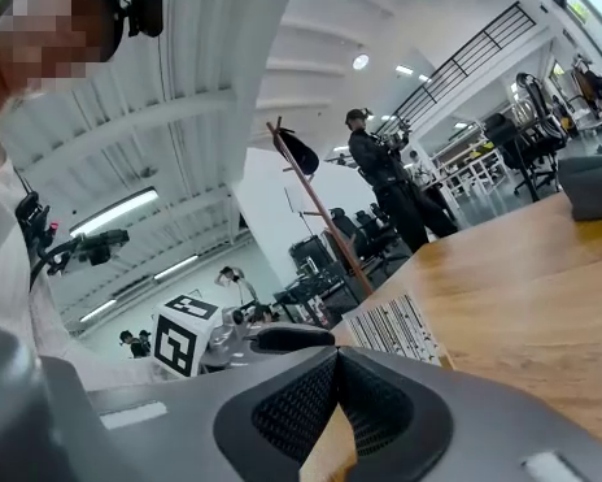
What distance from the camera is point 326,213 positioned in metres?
0.944

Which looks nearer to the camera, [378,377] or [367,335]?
[378,377]

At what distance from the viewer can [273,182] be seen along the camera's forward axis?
3482mm

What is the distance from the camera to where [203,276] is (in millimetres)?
4389

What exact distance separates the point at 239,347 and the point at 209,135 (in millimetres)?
2699

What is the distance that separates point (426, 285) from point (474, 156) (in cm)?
140.8

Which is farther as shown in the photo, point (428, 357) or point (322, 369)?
point (428, 357)

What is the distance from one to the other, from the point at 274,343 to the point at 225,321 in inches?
2.66

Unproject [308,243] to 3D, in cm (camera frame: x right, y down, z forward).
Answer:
(11.2, 4.3, 318.8)

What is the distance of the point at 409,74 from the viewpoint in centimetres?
429.4

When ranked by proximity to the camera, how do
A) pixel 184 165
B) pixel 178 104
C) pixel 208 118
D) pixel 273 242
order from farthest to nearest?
pixel 273 242, pixel 184 165, pixel 208 118, pixel 178 104

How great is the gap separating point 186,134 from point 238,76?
2.992ft

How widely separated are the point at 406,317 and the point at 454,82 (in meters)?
6.676

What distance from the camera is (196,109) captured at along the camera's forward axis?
5.414ft

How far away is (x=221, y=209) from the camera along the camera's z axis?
4139mm

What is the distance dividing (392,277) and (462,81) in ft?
20.464

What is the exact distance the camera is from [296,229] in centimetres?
342.3

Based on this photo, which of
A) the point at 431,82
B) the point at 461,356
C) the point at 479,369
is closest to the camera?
the point at 479,369

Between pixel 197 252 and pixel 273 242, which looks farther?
pixel 197 252

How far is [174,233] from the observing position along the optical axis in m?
3.880

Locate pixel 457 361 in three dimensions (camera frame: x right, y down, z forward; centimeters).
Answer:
(20.3, 16.5, 18.4)

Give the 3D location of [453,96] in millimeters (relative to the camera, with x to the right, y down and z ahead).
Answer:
(3843, -3957, 3541)

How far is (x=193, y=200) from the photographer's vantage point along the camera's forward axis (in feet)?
10.614
